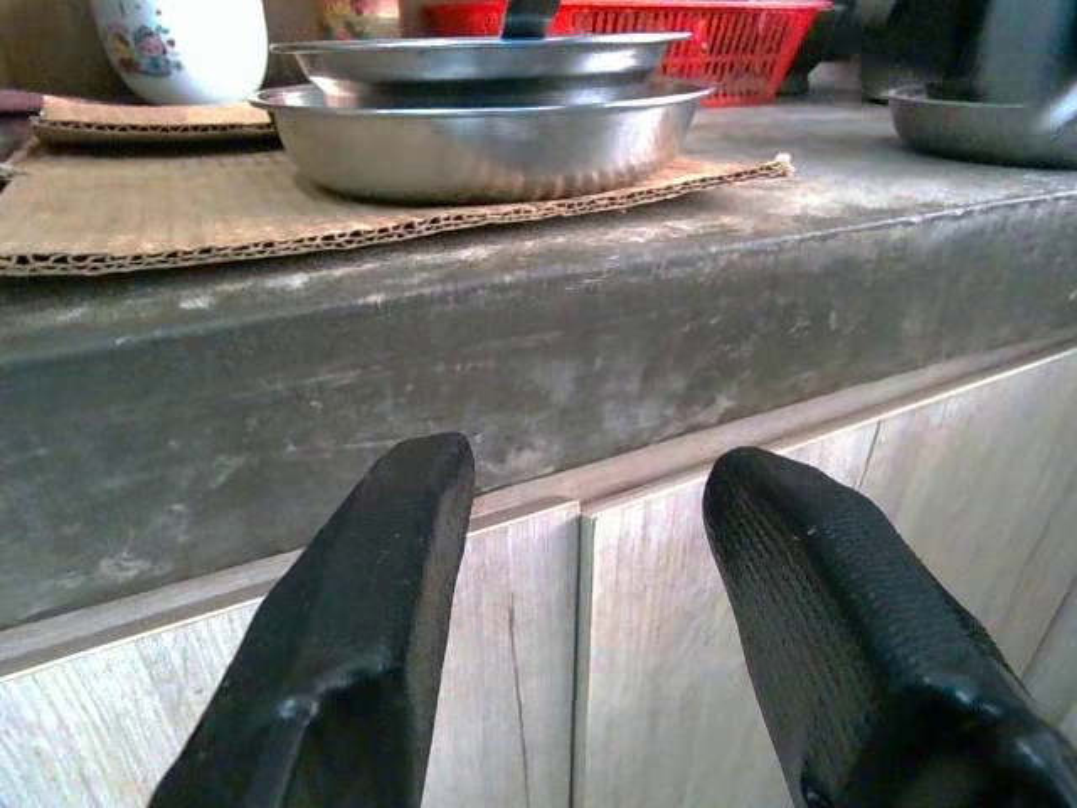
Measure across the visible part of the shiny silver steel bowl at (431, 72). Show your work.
Physical size ~ 11.7 cm
Edge pixels: (309, 76), (657, 67)
Size in the image = sqrt((657 - 309)**2 + (76 - 67)**2) = 348 px
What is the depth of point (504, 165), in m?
0.220
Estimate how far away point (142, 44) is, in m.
0.476
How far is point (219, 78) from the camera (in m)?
0.505
